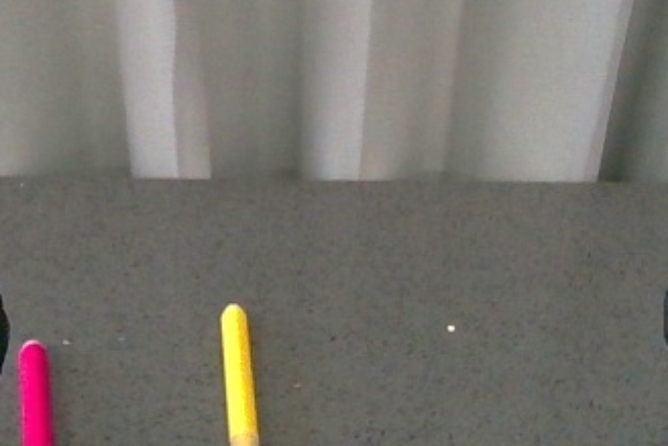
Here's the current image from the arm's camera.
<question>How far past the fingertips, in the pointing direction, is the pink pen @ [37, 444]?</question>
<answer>7.8 inches</answer>
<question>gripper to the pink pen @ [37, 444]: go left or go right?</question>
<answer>left</answer>
